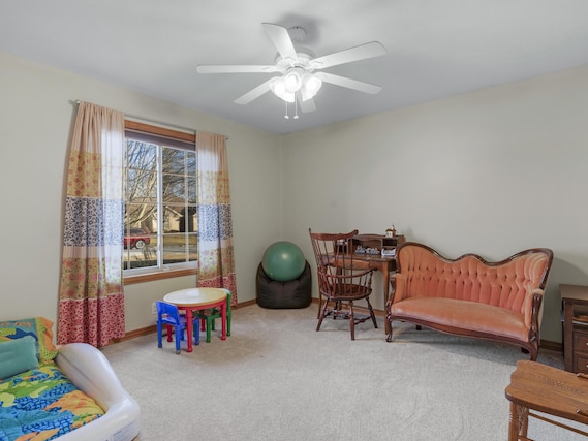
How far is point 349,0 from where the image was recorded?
1981mm

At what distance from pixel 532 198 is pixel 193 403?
350 cm

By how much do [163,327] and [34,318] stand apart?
48.7 inches

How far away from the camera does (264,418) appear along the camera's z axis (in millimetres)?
1954

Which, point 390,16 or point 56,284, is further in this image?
point 56,284

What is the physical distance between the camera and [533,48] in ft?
8.39

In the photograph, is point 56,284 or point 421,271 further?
point 421,271

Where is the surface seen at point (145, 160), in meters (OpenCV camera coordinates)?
(-1.71, -0.69, 3.64)

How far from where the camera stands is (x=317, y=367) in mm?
2637

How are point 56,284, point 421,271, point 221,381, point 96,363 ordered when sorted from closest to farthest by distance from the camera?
point 96,363
point 221,381
point 56,284
point 421,271

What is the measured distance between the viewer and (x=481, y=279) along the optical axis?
3223mm

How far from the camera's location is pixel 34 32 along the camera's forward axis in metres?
2.34

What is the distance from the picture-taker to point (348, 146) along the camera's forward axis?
440 centimetres

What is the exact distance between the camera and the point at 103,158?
3109mm

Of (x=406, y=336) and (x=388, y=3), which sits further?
(x=406, y=336)

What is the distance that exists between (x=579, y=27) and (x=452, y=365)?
2.74 metres

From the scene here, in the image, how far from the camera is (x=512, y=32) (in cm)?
233

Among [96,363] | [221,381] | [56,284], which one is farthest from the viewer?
[56,284]

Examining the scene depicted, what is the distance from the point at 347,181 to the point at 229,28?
8.53ft

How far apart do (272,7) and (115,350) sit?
3.19 meters

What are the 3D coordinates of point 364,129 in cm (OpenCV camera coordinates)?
(95, -122, 426)

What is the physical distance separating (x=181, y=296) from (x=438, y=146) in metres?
3.28

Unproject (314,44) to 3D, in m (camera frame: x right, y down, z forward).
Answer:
(0.16, -1.38, 2.48)
